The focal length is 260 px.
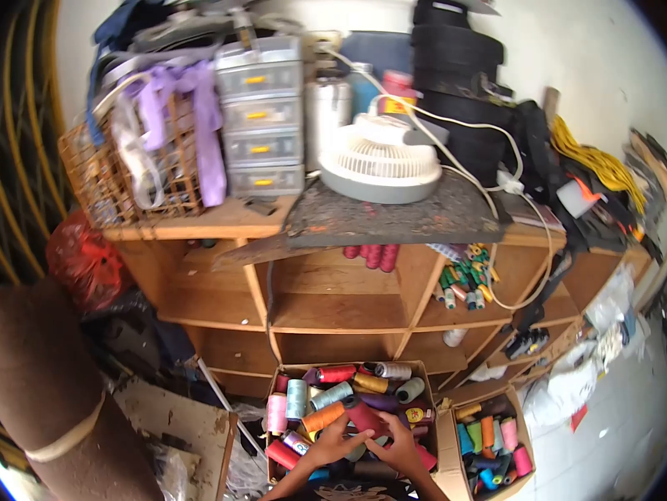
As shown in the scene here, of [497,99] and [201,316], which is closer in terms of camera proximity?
[497,99]

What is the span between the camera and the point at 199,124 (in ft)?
0.98

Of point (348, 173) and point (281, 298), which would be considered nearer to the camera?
point (348, 173)

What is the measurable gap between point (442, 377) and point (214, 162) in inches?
46.11

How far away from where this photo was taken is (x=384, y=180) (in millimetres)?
333

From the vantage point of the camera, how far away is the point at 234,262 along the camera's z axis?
1.085 feet

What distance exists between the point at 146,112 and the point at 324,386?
718 mm

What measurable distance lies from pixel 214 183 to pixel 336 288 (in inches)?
16.14

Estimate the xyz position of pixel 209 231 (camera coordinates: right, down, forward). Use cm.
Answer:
(-20.3, -3.1, 38.4)

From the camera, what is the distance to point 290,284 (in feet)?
2.16

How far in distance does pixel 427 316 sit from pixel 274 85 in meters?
0.59

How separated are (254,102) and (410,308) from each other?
0.52 metres

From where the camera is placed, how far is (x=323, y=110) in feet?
1.32

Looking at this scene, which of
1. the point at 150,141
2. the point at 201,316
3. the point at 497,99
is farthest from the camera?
the point at 201,316

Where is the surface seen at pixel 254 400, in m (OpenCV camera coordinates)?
(-0.374, 0.715, 1.036)

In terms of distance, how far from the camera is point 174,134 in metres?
0.28

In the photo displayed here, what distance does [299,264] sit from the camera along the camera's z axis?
2.349 feet

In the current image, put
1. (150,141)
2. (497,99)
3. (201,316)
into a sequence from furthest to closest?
(201,316) > (497,99) > (150,141)

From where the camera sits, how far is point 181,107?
0.913 feet

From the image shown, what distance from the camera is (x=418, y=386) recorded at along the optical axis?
61.6 centimetres

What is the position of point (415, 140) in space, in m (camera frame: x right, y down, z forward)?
(0.115, -0.152, 0.320)

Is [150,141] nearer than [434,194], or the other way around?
[150,141]

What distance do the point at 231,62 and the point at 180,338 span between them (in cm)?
70.5
